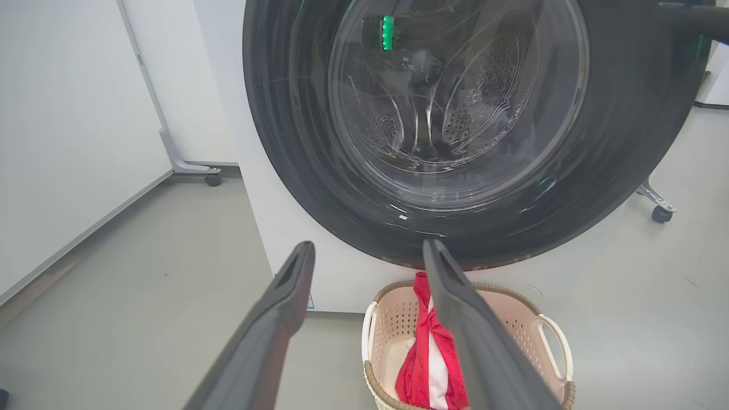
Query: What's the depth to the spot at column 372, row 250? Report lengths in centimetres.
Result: 42.9 centimetres.
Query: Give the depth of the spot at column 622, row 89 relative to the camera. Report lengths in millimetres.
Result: It's roughly 262 millimetres from the lens.
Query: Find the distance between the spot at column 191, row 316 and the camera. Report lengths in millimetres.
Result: Maybe 512 millimetres.
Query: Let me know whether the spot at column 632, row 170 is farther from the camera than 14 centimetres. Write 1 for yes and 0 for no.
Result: 1
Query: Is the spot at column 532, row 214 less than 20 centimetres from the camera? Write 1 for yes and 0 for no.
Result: 0
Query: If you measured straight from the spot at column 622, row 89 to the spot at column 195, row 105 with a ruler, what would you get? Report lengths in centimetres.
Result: 107.0 centimetres or so.
